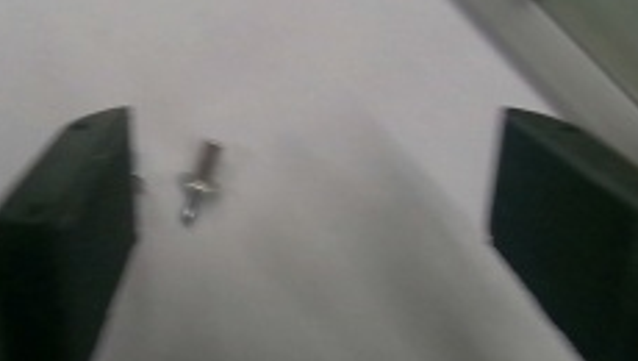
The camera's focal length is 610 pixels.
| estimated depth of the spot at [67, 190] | 7 centimeters |
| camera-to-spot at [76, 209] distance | 7 centimeters |
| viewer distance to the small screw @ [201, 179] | 13 centimeters |
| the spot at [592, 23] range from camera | 13 centimeters |
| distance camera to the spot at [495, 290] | 13 centimeters |
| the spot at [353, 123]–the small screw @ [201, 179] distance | 4 centimeters |
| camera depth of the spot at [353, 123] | 14 centimeters |
